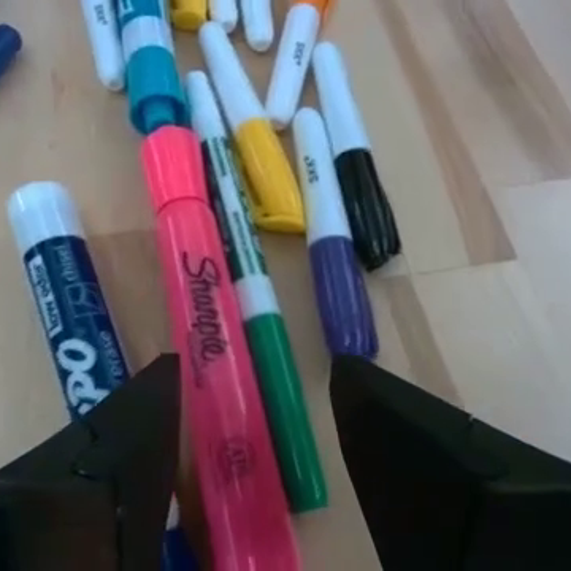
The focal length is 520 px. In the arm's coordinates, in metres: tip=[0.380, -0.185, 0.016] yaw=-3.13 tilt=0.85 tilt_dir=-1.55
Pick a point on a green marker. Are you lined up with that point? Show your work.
Green marker: at (297, 454)
Spot straight below the gripper: (258, 393)
Offset right in the picture: about 0.008 m
Offset up in the picture: about -0.012 m
Picture right, in the arm's axes = (cos(yaw), sin(yaw)) = (cos(-3.13), sin(-3.13)) = (-1.000, -0.012)
Picture up, in the arm's axes = (-sin(yaw), cos(yaw)) = (0.012, -1.000)
Move = offset right * picture right + offset up * picture up = 0.008 * (-1.000, -0.012) + (-0.012) * (0.012, -1.000) = (-0.008, 0.012) m
Goal = tip + move = (0.380, -0.185) + (-0.008, 0.012) = (0.372, -0.173) m
Length of the move = sqrt((-0.008)^2 + 0.012^2) = 0.014 m
Lined up (within 0.02 m)? 0.014 < 0.02, so yes
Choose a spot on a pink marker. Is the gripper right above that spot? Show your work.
Pink marker: at (230, 436)
Spot straight below the gripper: (258, 393)
Offset right in the picture: about -0.007 m
Offset up in the picture: about -0.010 m
Picture right, in the arm's axes = (cos(yaw), sin(yaw)) = (cos(-3.13), sin(-3.13)) = (-1.000, -0.012)
Picture up, in the arm's axes = (-sin(yaw), cos(yaw)) = (0.012, -1.000)
Move = offset right * picture right + offset up * picture up = -0.007 * (-1.000, -0.012) + (-0.010) * (0.012, -1.000) = (0.007, 0.010) m
Goal = tip + move = (0.380, -0.185) + (0.007, 0.010) = (0.387, -0.175) m
Length of the move = sqrt(0.007^2 + 0.010^2) = 0.012 m
Lined up (within 0.02 m)? 0.012 < 0.02, so yes
